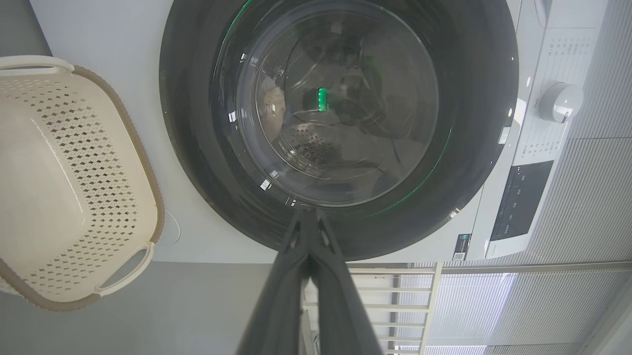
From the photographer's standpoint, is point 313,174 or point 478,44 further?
point 313,174

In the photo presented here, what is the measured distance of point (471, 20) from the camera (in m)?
0.264

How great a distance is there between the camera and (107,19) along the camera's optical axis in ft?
1.110

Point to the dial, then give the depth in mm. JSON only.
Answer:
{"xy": [560, 100], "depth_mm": 352}

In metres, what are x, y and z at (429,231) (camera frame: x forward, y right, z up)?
(0.382, 0.179, -0.069)

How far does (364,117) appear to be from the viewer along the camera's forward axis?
15.26 inches

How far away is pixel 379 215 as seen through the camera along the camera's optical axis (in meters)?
0.401

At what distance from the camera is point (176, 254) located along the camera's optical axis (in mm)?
501

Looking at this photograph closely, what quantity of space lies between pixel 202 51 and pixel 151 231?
0.315m

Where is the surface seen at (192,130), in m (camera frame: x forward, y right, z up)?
(0.355, -0.187, 0.088)

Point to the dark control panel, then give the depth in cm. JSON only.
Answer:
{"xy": [518, 200], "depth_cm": 44.2}

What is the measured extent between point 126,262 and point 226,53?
36.6 centimetres

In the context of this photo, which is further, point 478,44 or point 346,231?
point 346,231

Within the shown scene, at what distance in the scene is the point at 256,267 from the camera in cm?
50.1

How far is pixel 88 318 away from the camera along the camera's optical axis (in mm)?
433

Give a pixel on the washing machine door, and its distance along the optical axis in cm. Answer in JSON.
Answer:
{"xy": [473, 148], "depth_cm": 33.0}

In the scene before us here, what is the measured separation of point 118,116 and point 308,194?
333 mm

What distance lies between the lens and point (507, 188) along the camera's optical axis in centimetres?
42.6

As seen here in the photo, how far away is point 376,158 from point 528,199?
31.6 centimetres
